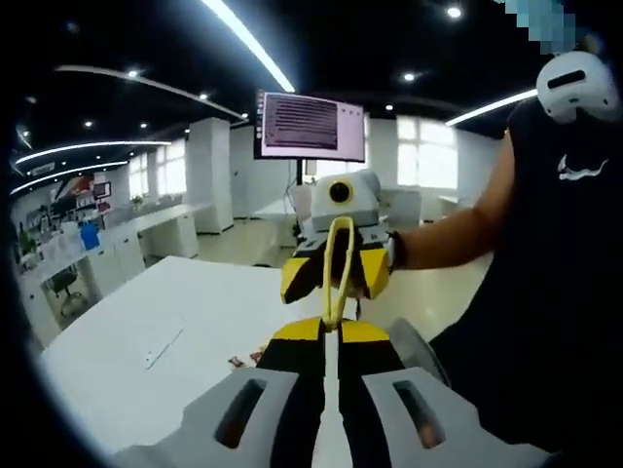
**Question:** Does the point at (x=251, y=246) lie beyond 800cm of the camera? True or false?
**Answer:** false

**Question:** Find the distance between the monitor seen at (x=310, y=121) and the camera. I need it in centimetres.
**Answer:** Looking through the camera, the monitor seen at (x=310, y=121) is about 91cm away.

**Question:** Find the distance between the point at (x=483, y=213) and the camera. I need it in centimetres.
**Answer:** In this image, the depth of the point at (x=483, y=213) is roughly 30cm.

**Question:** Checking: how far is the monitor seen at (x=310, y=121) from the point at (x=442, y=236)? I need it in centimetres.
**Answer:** As the crow flies, the monitor seen at (x=310, y=121) to the point at (x=442, y=236) is 87cm.

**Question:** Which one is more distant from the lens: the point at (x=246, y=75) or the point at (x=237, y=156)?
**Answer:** Checking the point at (x=246, y=75) against the point at (x=237, y=156), the farther from the camera turns out to be the point at (x=237, y=156).

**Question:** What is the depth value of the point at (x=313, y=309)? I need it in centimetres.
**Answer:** The estimated depth of the point at (x=313, y=309) from the camera is 70cm.

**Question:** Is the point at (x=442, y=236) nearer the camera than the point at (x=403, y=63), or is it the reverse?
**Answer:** Comparing the point at (x=442, y=236) and the point at (x=403, y=63), the smaller distance from the camera belongs to the point at (x=442, y=236).

